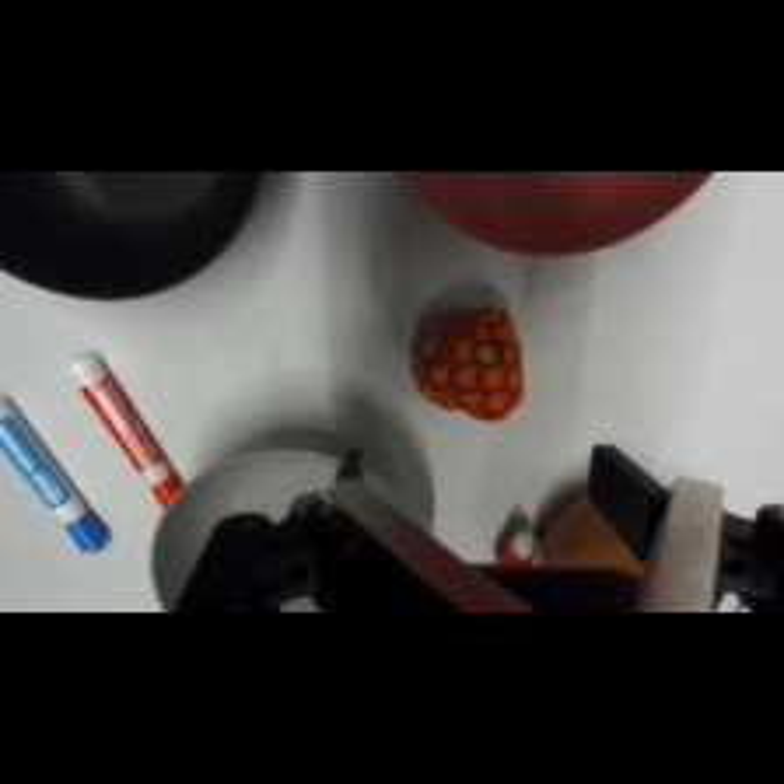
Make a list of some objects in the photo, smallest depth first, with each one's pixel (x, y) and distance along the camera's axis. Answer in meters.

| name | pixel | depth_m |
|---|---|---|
| orange patterned beanbag | [470, 362] | 0.219 |
| red bowl | [516, 211] | 0.234 |
| black bowl | [106, 236] | 0.241 |
| red marker | [106, 397] | 0.269 |
| blue marker | [19, 442] | 0.278 |
| small red white object | [523, 551] | 0.291 |

